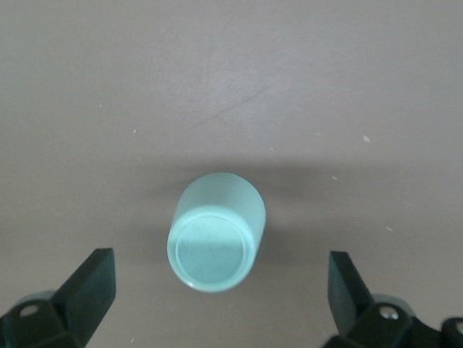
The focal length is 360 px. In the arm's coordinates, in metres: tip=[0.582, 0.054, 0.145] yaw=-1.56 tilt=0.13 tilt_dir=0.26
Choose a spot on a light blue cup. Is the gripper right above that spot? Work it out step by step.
Light blue cup: at (219, 222)
Spot straight below the gripper: (234, 224)
Offset right in the picture ≈ -0.010 m
Offset up in the picture ≈ 0.001 m
Picture right, in the arm's axes = (cos(yaw), sin(yaw)) = (cos(-1.56), sin(-1.56)) = (0.011, -1.000)
Picture up, in the arm's axes = (-sin(yaw), cos(yaw)) = (1.000, 0.011)
Move = offset right × picture right + offset up × picture up = -0.010 × (0.011, -1.000) + 0.001 × (1.000, 0.011) = (0.001, 0.010) m
Goal = tip + move = (0.582, 0.054) + (0.001, 0.010) = (0.583, 0.064) m
Length of the move = √(0.001² + 0.010²) = 0.010 m
Lined up (within 0.02 m)? 0.010 < 0.02, so yes
